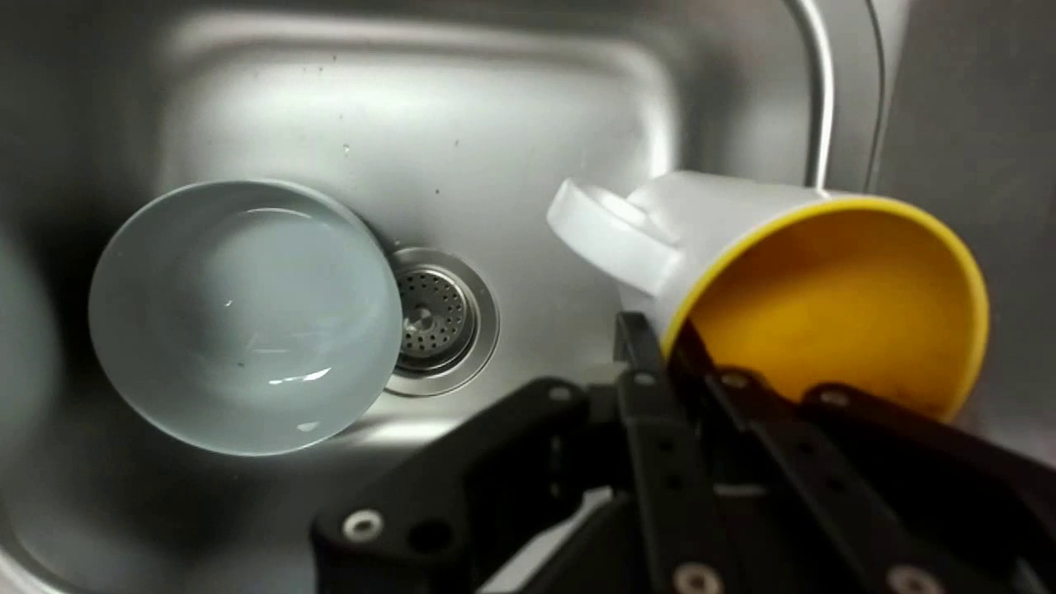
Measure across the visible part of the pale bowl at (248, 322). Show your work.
Physical size ≈ 18.4 cm
Opposite edges: (89, 318), (403, 318)
Apparent size = 403 − 89 = 314 px
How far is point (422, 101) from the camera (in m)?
0.41
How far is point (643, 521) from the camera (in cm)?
8.0
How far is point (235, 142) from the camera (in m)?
0.40
